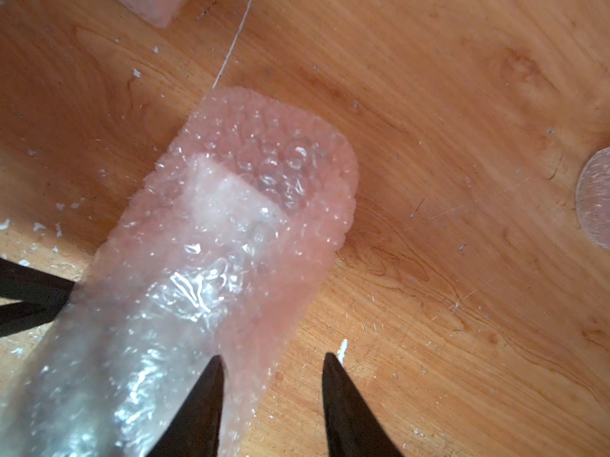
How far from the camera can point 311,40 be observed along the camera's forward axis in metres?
0.176

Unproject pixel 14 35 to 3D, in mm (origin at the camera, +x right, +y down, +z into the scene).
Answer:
(-168, -104, 126)

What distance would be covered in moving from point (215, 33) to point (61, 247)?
15.9 cm

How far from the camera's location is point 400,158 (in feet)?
0.662

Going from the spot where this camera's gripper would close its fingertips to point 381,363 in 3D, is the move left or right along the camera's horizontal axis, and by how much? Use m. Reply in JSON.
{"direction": "right", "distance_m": 0.069}

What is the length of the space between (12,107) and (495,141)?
33.5 cm

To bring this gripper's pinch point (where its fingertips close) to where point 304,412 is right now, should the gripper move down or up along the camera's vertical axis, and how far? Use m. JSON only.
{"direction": "down", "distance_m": 0.078}

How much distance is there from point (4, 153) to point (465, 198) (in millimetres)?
316

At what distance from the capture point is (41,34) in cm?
13.0

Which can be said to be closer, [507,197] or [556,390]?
[507,197]

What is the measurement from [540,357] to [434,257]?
0.451 ft

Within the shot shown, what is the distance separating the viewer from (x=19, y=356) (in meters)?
0.137

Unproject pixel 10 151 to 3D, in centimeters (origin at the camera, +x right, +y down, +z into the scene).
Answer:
(-17.3, -4.2, 13.0)

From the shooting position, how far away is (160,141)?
0.153 meters

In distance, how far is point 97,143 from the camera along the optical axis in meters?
0.142

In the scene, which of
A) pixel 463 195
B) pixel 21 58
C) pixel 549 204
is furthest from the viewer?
pixel 549 204

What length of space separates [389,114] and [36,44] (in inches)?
9.05

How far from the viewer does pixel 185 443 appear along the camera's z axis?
58mm

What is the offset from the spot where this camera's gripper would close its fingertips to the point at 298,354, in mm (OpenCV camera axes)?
(5, 37, 94)

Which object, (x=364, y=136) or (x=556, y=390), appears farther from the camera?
(x=556, y=390)

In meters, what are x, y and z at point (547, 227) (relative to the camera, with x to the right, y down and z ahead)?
(0.204, -0.001, 0.245)

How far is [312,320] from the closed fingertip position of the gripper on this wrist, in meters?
0.097

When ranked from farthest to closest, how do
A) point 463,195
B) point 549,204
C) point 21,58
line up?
1. point 549,204
2. point 463,195
3. point 21,58

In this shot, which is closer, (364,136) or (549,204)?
(364,136)

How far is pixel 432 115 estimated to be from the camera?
207mm

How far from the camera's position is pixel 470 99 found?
0.215 m

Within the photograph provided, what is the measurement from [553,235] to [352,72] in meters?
0.218
